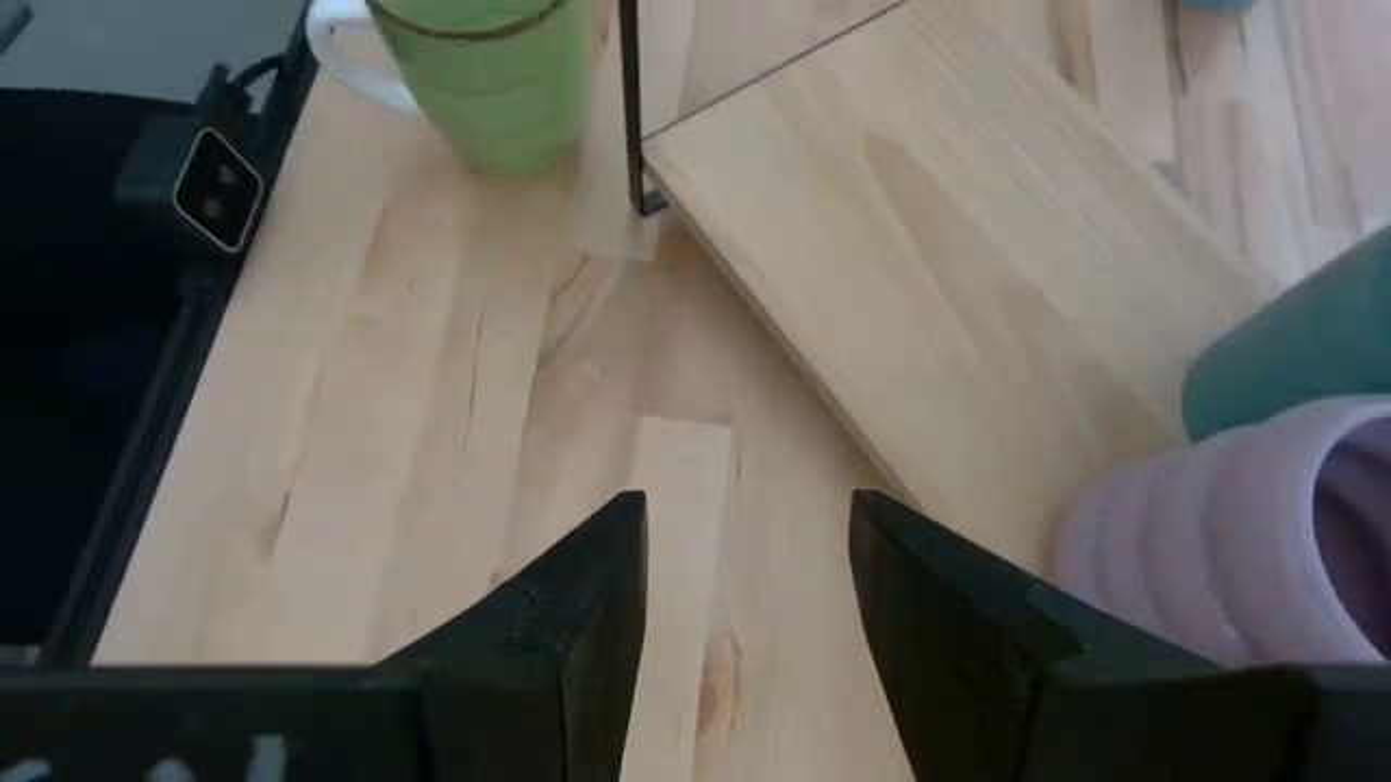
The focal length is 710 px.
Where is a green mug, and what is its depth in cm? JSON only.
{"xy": [490, 55], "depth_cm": 26.8}
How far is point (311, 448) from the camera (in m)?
0.306
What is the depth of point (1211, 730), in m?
0.042
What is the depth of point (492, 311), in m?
0.333
